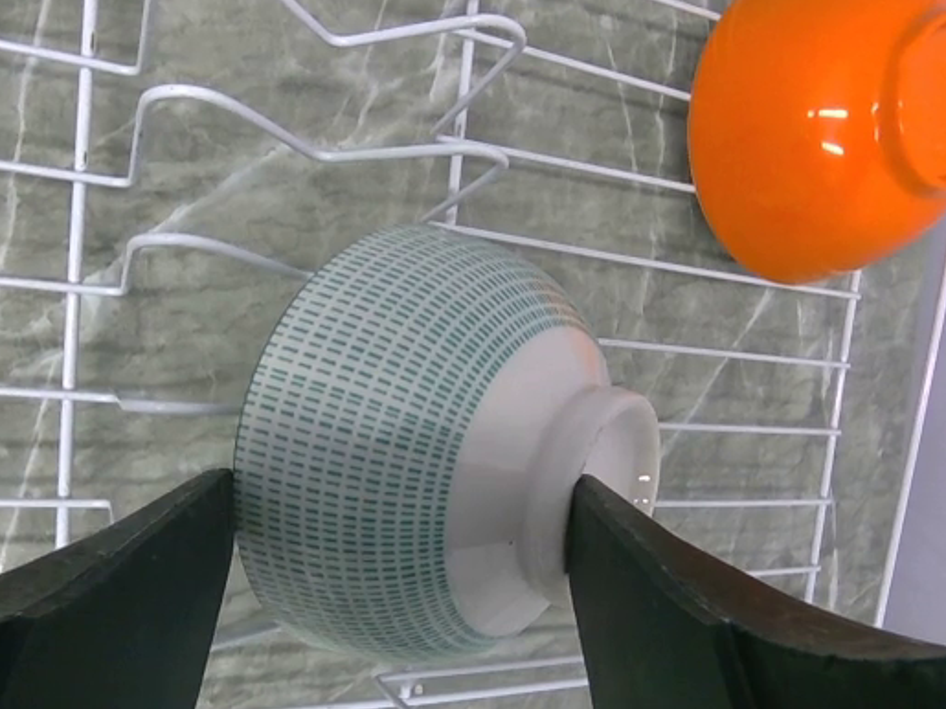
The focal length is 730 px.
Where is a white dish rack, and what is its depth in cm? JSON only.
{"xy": [467, 22], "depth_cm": 24.2}
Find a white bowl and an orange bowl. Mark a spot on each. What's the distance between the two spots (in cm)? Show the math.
White bowl: at (434, 403), depth ≈ 13.3 cm
Orange bowl: at (842, 120), depth ≈ 22.7 cm
Difference in the image plane ≈ 15.8 cm
Depth difference = 22.7 − 13.3 = 9.4 cm
Straight-line distance = √(difference in the image plane² + depth difference²) = √(15.8² + 9.4²) = 18.4 cm
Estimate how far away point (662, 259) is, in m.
0.29
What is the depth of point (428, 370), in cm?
13.4
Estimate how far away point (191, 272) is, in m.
0.23
